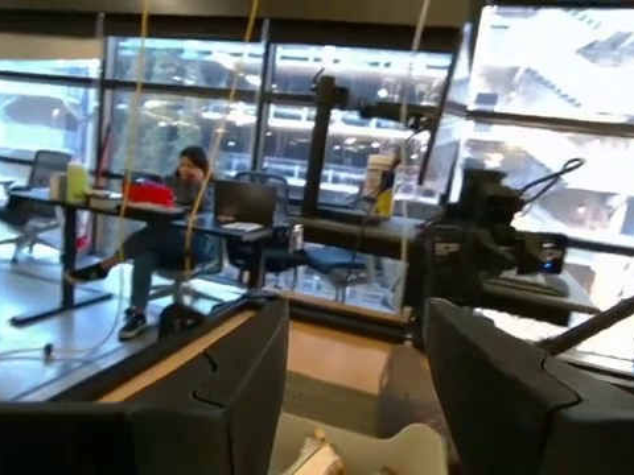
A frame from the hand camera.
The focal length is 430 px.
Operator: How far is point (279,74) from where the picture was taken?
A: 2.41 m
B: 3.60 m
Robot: B
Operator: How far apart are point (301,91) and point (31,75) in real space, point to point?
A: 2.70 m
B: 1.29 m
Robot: A
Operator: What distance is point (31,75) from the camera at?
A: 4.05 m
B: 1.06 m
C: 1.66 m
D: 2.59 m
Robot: A
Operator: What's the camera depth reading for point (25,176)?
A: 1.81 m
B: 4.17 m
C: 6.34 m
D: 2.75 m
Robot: B
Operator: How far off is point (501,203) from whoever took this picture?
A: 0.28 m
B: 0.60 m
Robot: B
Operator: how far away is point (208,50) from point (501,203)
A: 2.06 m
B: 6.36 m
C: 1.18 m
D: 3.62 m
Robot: D
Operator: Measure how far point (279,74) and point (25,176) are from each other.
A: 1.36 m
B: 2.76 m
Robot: B
